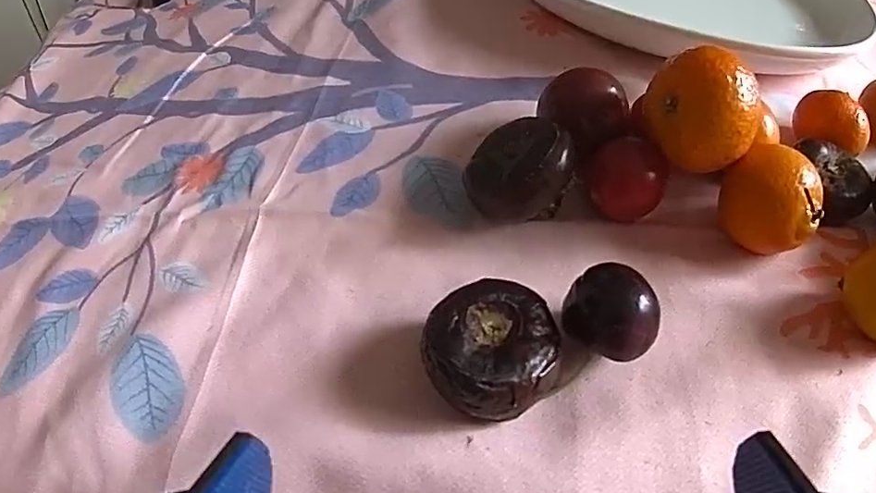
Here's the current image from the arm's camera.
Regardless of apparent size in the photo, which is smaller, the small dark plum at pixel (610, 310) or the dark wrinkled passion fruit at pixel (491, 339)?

The small dark plum

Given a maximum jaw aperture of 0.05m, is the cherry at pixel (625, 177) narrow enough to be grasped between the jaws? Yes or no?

Yes

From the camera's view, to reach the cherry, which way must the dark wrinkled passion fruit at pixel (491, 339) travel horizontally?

Right

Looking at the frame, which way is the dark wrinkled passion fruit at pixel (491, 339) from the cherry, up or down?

Down

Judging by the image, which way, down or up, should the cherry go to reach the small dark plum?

Down

